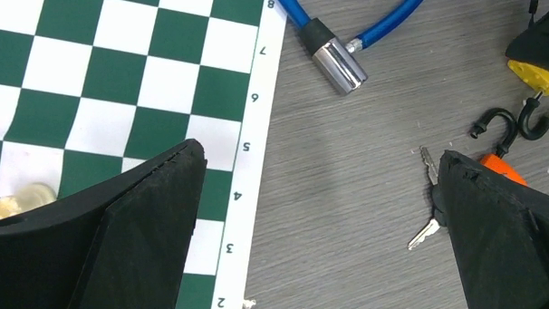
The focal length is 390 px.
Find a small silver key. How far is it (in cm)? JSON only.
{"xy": [431, 228], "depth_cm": 30.9}
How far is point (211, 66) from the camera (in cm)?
29.0
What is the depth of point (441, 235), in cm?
31.2
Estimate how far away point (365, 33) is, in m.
0.306
